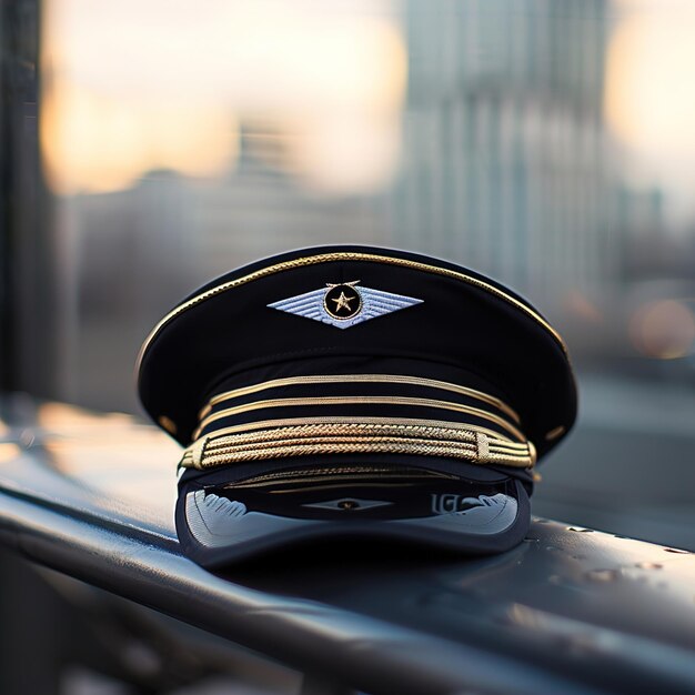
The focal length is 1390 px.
> What's the camera depth reading for the pilot cap?
31.7 in
> Could you estimate how far the cap visor at x=349, y=507 is from the camera?
29.3 in
> At what distance from the camera does the gold cord band at x=356, y=443 appear?
31.0 in
> Checking: how far is the cap visor at x=349, y=507 from the pilot cap at x=354, y=405?
3.2 in
> Give me the depth of the cap badge at x=344, y=304.
32.2 in
> Please give distance of the gold cord band at x=356, y=443 from the cap badge at x=344, y=304.
3.4 in
> Could you estimate how far the point at x=375, y=463 is from the camera?
31.0 in
> Compute the norm of the vector from the point at x=280, y=574 to the point at x=375, y=463.
3.7 in
